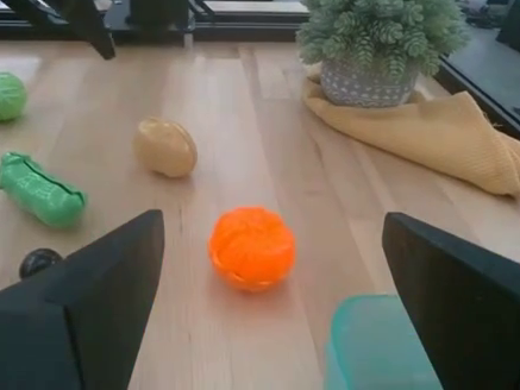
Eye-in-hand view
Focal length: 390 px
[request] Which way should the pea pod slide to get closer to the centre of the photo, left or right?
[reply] Right.
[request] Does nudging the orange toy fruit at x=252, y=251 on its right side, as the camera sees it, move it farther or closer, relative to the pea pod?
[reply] Closer.
